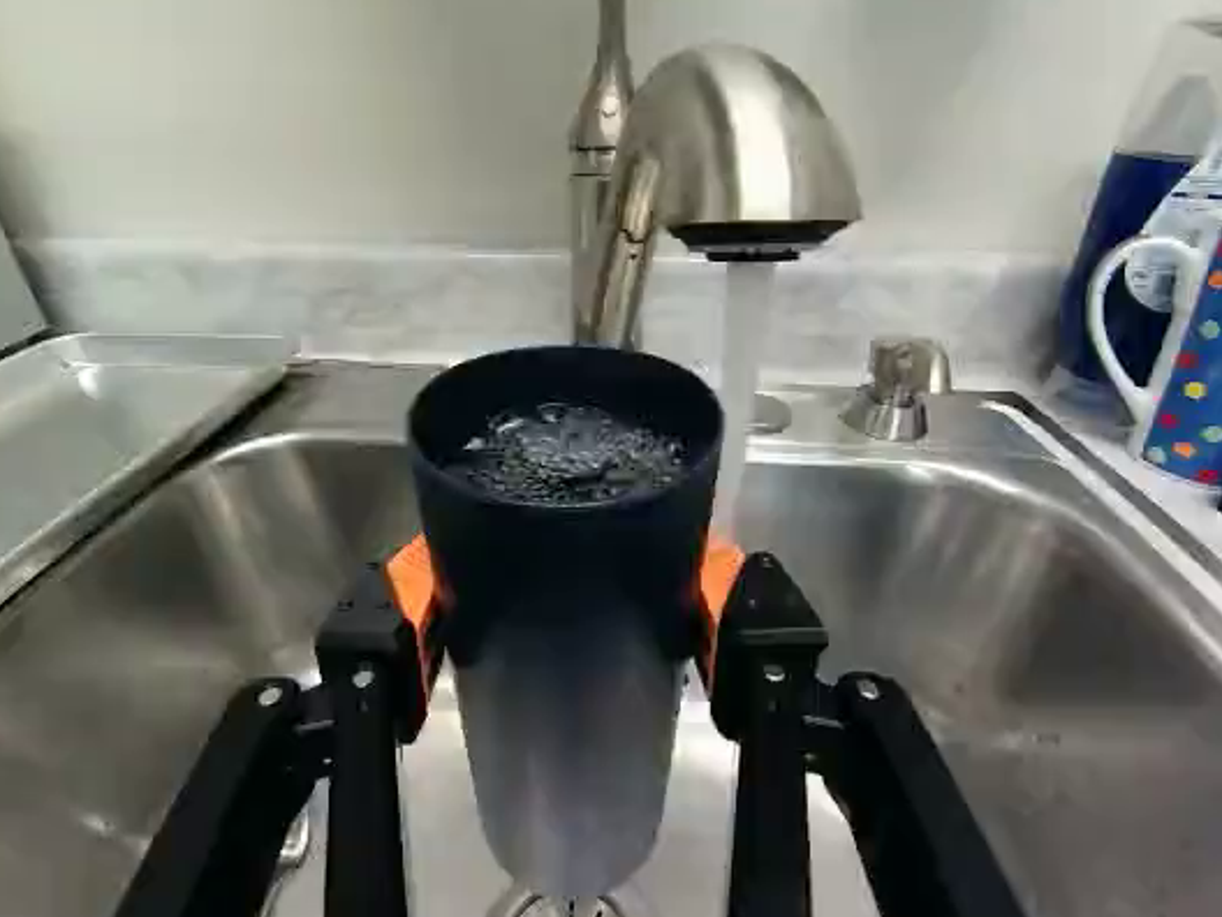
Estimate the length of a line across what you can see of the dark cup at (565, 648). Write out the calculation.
Actual size ≈ 14.9 cm
Opposite edges: (565, 348), (565, 895)
Apparent size = 895 - 348 = 547 px
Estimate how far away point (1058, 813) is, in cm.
28.8
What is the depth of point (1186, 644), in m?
0.237
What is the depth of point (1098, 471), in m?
0.333
